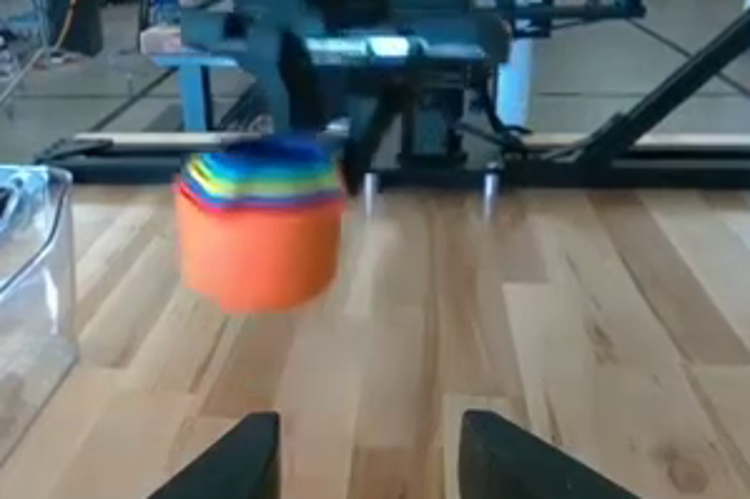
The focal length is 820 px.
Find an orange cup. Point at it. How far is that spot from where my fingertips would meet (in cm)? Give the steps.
Where the fingertips would meet: pixel (381, 452), depth ≈ 11.0 cm
Orange cup: pixel (259, 254), depth ≈ 38.3 cm
Ahead = object depth - fingertip depth = 38.3 - 11.0 = 27.3 cm
Right of the fingertips ≈ -3.2 cm
Down from the fingertips ≈ -4.5 cm
Distance = √(ahead² + right² + down²) = √(27.3² + (-3.2)² + (-4.5)²) = 27.9 cm
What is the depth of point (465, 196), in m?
0.718
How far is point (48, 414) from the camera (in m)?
0.431
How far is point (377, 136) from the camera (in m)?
0.448
